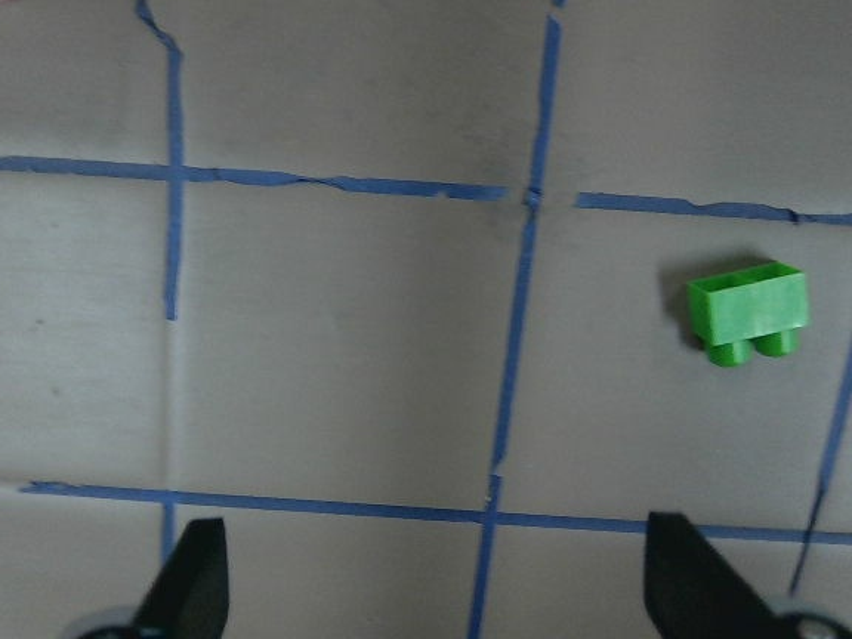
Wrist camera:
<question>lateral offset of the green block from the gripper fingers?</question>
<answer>For the green block: 0.229 metres right.</answer>
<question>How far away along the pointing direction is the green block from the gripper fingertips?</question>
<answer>Close to 0.282 metres.</answer>
